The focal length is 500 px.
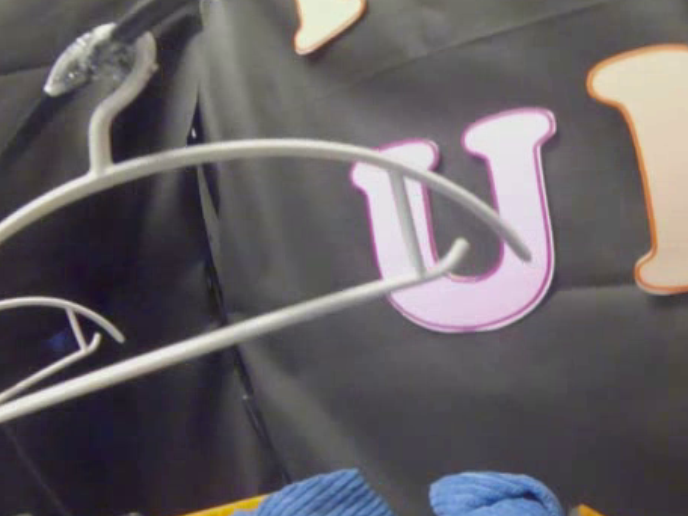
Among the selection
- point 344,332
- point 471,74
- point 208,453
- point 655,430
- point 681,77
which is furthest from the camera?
point 208,453

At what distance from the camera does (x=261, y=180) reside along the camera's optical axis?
2.743 feet

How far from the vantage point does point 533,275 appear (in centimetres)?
53.1

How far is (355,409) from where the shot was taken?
74.6 centimetres

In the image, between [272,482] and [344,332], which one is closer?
[344,332]

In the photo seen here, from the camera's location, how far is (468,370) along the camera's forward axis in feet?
1.96

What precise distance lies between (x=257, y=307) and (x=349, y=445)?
0.32 m

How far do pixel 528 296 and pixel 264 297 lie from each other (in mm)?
485

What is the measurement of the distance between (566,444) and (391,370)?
276mm

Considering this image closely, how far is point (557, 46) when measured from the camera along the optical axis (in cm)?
48.1

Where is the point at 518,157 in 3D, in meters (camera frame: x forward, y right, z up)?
(0.538, 0.198, 0.139)

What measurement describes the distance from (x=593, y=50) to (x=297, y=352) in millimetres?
671

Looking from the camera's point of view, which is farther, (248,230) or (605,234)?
(248,230)

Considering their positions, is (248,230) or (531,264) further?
(248,230)

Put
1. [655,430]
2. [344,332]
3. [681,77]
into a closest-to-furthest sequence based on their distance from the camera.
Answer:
[681,77]
[655,430]
[344,332]

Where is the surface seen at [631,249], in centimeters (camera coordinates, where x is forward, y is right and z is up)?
(45.1, 30.5, 1.6)

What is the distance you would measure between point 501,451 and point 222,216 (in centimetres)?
66.9

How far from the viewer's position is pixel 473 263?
592 millimetres

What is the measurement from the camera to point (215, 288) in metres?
0.91

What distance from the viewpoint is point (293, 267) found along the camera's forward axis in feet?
2.66

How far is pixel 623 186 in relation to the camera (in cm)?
45.0

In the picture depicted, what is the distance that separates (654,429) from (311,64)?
2.665 feet

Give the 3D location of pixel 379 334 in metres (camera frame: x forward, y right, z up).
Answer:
(0.689, 0.050, -0.123)
